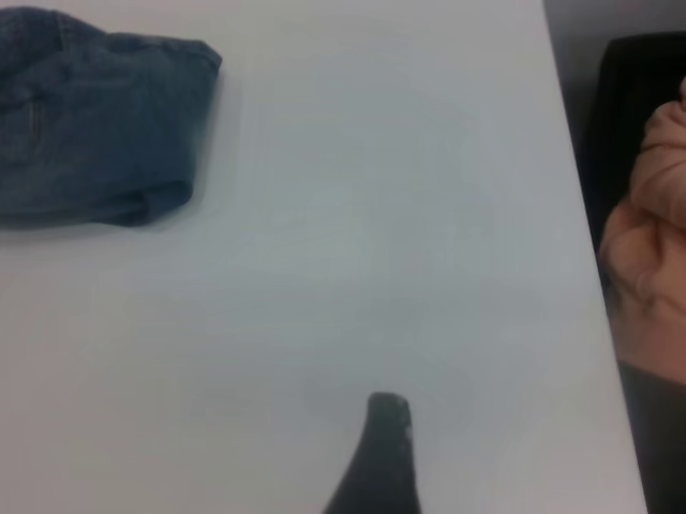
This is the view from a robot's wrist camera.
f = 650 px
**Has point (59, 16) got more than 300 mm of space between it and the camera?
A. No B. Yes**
B

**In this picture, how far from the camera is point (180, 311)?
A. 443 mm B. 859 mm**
A

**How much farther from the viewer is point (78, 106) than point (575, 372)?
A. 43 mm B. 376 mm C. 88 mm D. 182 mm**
C

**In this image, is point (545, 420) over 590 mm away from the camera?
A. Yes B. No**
B

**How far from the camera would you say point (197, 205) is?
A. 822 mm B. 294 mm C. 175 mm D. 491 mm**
D

